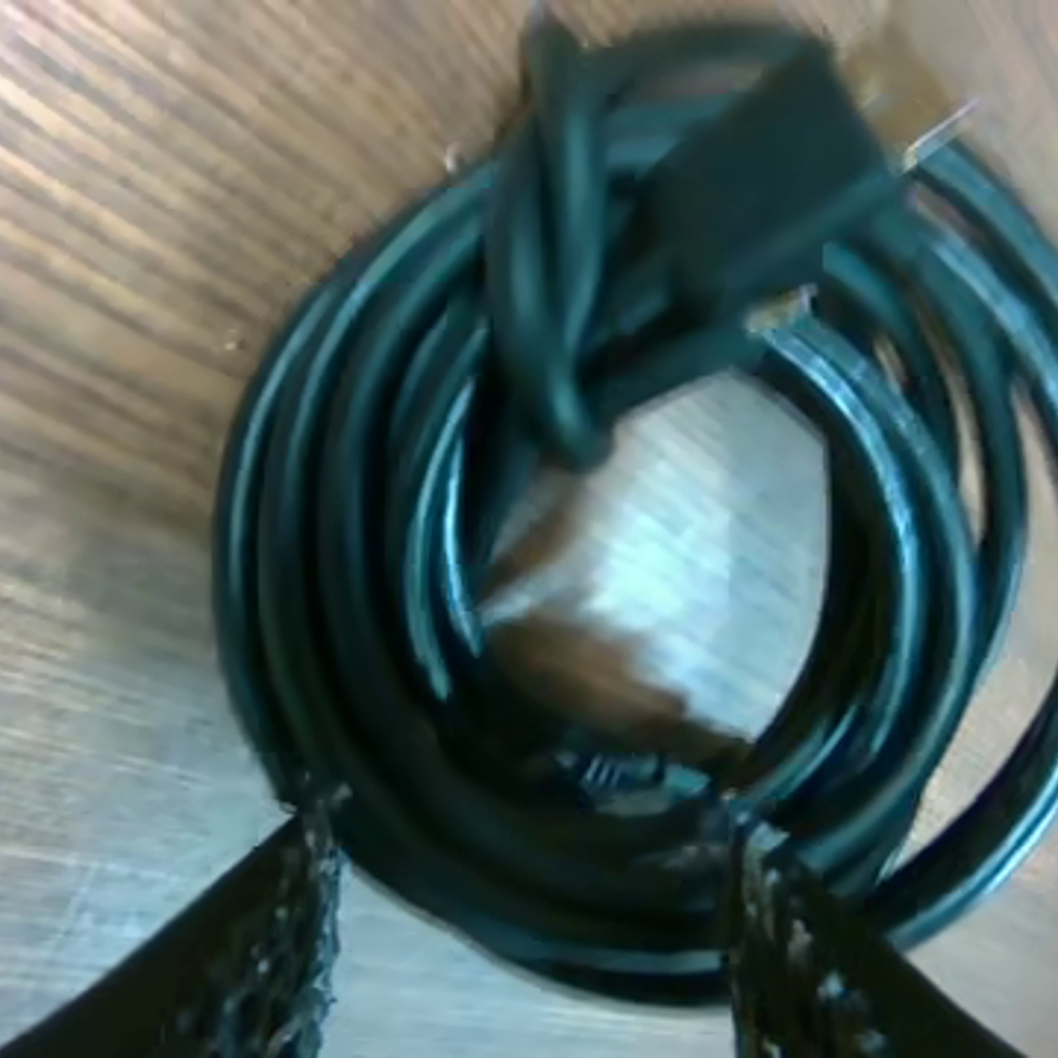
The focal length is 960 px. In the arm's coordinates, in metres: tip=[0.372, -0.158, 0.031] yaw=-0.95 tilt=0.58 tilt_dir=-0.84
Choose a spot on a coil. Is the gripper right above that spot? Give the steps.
Coil: at (339, 592)
Spot straight below the gripper: (427, 752)
Gap right in the picture ≈ -0.007 m
Gap up in the picture ≈ 0.020 m
Picture right, in the arm's axes = (cos(yaw), sin(yaw)) = (cos(-0.95), sin(-0.95)) = (0.582, -0.813)
Picture up, in the arm's axes = (-sin(yaw), cos(yaw)) = (0.813, 0.582)
Move = gap right × picture right + gap up × picture up = -0.007 × (0.582, -0.813) + 0.020 × (0.813, 0.582) = (0.012, 0.017) m
New position = tip + move = (0.372, -0.158) + (0.012, 0.017) = (0.384, -0.141) m
Length of the move = √(0.012² + 0.017²) = 0.021 m
Lined up (within 0.02 m)? 0.021 ≥ 0.02, so no
